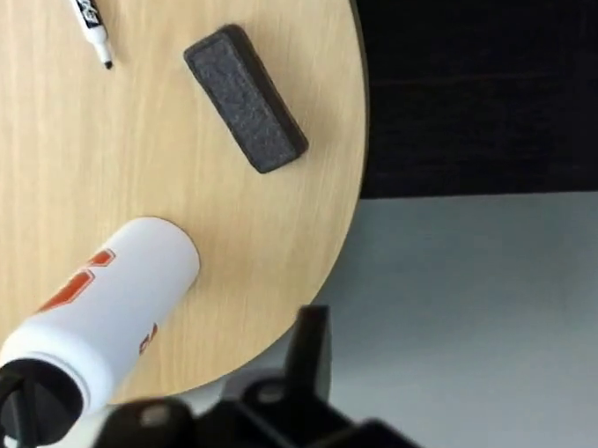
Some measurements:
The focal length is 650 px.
Question: How do pixel (151, 377) and pixel (208, 221) compare, which is closer to the camera?
Answer: pixel (208, 221)

Question: Pixel (182, 319) nearer to the lens than pixel (438, 123)? Answer yes or no.
Answer: yes

Question: Pick the farther one: pixel (529, 282) or pixel (57, 322).
Answer: pixel (529, 282)

Question: Depth reading at pixel (564, 237) in cm?
Answer: 105.9cm

